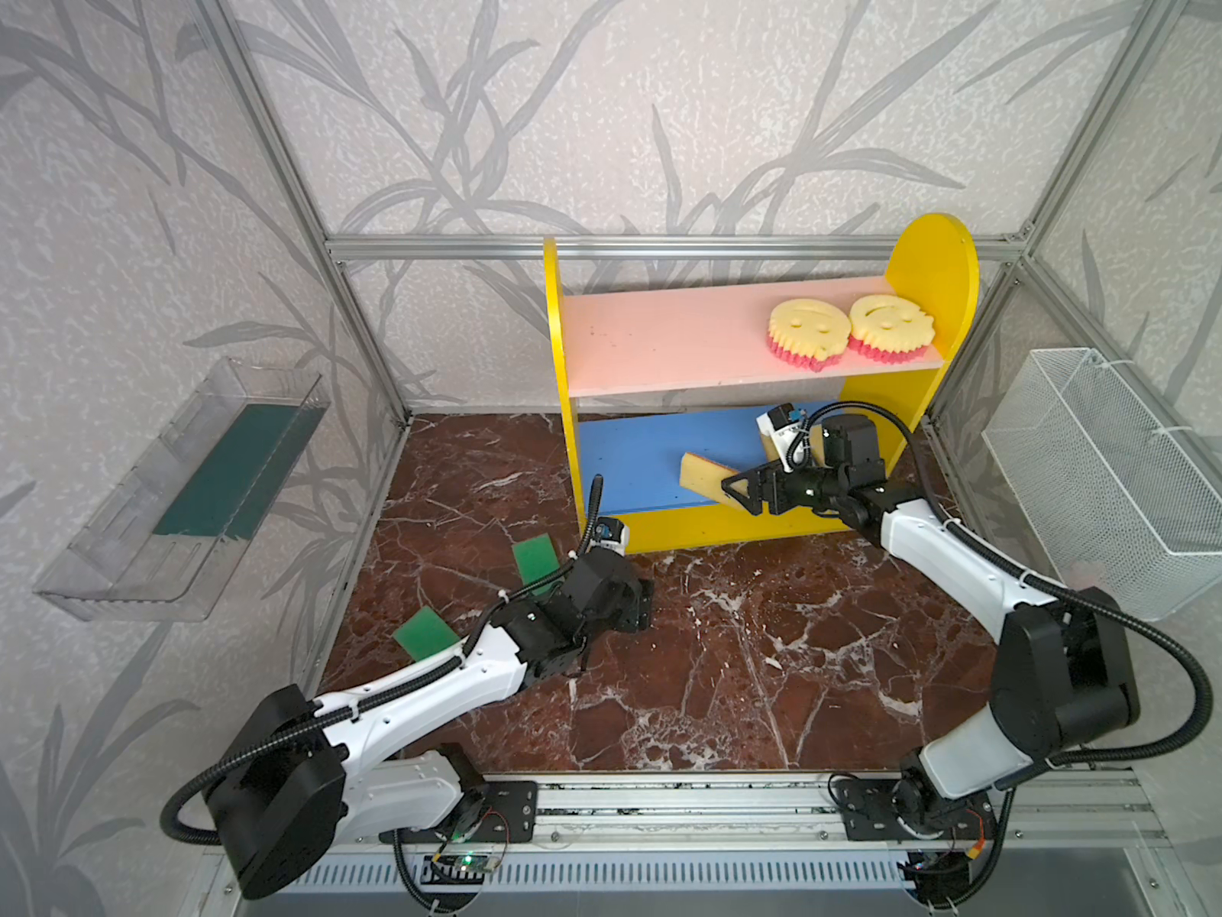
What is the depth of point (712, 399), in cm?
126.4
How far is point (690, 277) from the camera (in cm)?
103.7
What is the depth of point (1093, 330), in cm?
83.4
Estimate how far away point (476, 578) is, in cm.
98.4
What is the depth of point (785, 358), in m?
0.72
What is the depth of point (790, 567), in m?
1.00
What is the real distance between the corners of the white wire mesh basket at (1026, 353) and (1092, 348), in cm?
9.7
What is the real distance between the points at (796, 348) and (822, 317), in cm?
6.9
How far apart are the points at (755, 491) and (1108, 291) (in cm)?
60.7
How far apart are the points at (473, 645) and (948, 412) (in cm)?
113.1
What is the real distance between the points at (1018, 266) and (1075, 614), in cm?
73.1
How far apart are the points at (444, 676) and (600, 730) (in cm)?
40.2
